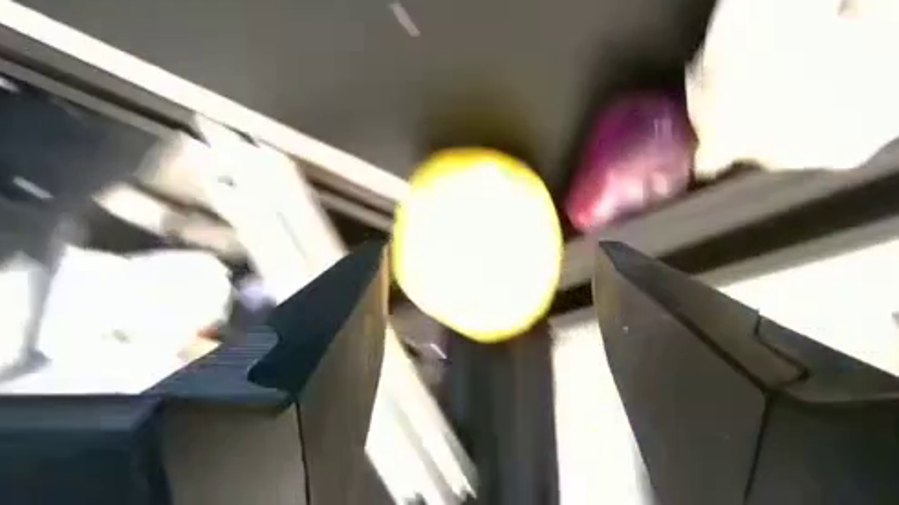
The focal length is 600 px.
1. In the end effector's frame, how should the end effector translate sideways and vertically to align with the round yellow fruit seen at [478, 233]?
left 0.002 m, down 0.025 m
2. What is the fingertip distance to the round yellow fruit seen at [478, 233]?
about 0.074 m
